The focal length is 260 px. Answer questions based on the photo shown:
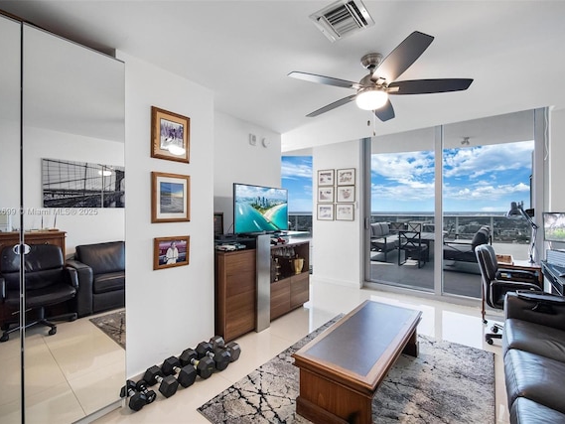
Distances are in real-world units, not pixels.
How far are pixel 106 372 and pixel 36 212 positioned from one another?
1177mm

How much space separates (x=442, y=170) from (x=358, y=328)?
3073 millimetres

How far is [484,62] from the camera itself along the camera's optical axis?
2.11 m

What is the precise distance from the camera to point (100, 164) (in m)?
1.93

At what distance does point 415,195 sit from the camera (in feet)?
14.0

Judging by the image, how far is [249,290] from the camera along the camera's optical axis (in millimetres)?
2942

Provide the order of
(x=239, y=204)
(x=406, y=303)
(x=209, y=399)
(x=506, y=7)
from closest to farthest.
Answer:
1. (x=506, y=7)
2. (x=209, y=399)
3. (x=239, y=204)
4. (x=406, y=303)

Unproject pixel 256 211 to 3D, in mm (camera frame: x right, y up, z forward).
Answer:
(-305, 11, 3193)

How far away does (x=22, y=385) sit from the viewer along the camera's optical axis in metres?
1.53

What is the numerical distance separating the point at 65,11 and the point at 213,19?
34.6 inches

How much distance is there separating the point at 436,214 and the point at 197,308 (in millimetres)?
3624

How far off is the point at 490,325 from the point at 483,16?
318cm

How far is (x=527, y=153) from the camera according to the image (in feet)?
11.3

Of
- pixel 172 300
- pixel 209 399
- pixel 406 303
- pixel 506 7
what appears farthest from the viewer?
pixel 406 303

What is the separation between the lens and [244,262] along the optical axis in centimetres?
289

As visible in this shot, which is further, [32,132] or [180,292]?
[180,292]

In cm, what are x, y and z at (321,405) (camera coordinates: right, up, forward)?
(25, -123, 166)

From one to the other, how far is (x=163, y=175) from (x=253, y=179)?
60.1 inches

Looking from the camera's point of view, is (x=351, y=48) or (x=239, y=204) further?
(x=239, y=204)

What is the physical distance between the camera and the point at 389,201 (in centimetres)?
458

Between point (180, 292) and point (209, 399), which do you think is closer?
point (209, 399)

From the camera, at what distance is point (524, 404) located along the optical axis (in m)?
1.22

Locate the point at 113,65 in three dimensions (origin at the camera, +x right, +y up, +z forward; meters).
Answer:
(-1.20, 1.05, 1.90)
